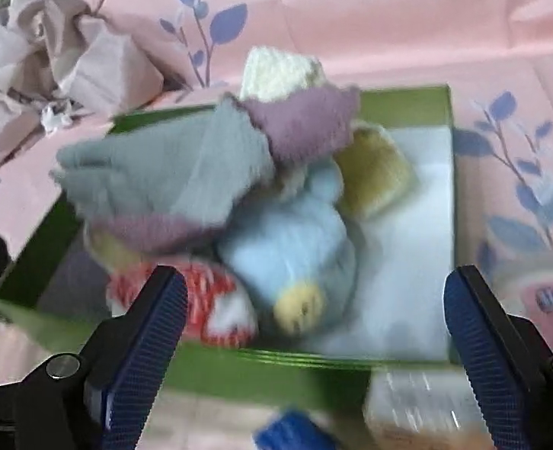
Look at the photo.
Input: Less than 300 millimetres from the camera: is that where the spot at pixel (9, 110) is? Return a boolean.
Output: False
Input: The spot at pixel (201, 318): more than 290 millimetres from the lens or not? Return a boolean.
Output: False
Input: In this picture, how far from the camera is the spot at pixel (227, 164)?
Output: The depth is 209 millimetres.
Input: Depth order question: does the spot at pixel (121, 176) come after the spot at pixel (1, 409) going away from the camera? Return a boolean.
Output: True
Input: What's the distance to the spot at pixel (299, 183) from the camera position?
Output: Roughly 241 millimetres.
Input: Not the pixel distance, the real one: how far is the spot at pixel (299, 183) from the spot at pixel (348, 200)?
Output: About 67 millimetres.
Input: Tell me how far into the scene the spot at pixel (348, 200) sits, measured from the camera.
Output: Around 299 millimetres.
Input: Estimate how far the spot at pixel (121, 176) lies from the spot at pixel (227, 164) in the physical scene.
Output: About 81 millimetres, straight-line.
